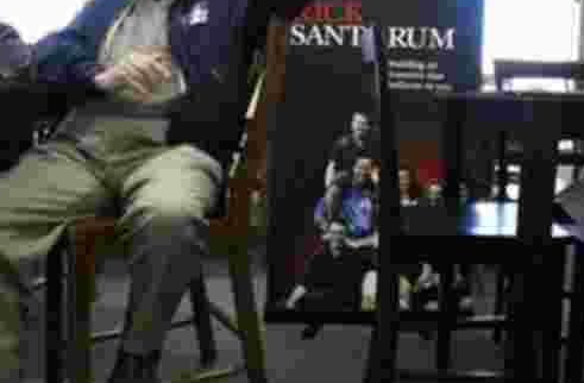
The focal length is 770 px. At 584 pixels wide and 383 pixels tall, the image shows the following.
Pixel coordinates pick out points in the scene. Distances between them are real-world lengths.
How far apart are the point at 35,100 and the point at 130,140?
0.24m

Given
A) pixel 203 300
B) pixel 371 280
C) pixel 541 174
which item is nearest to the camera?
pixel 541 174

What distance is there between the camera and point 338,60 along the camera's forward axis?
2.48 m

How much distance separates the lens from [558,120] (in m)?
1.32

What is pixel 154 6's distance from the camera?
6.60 feet

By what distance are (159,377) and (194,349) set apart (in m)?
0.25

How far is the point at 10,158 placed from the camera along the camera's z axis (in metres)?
2.14

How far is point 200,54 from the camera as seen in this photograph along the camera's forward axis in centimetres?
188

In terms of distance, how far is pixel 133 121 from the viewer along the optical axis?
6.14ft

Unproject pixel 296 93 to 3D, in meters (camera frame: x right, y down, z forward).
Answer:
(0.02, -0.32, 2.50)

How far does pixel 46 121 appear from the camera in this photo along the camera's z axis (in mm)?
2224

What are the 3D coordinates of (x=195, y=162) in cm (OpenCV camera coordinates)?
(-23, -7, 181)

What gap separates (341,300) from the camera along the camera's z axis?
254cm

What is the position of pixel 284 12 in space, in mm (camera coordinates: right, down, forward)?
(-16, -422, 1823)

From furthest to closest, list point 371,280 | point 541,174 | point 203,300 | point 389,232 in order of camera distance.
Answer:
1. point 371,280
2. point 203,300
3. point 389,232
4. point 541,174

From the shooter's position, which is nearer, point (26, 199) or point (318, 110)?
point (26, 199)

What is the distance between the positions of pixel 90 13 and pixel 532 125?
1.23 metres

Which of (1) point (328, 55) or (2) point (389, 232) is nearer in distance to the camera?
(2) point (389, 232)

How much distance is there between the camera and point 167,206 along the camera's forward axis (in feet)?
5.34

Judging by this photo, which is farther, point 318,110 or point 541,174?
point 318,110

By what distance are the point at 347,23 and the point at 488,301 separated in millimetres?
1360

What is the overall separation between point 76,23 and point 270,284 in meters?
1.06

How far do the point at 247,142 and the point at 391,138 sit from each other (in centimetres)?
41
